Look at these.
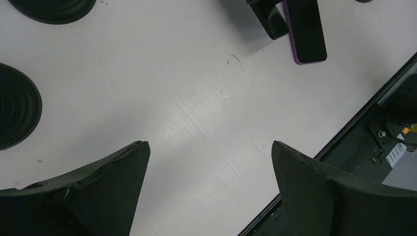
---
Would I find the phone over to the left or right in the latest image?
right

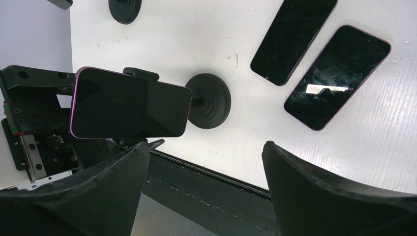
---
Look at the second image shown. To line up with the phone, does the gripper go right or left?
left

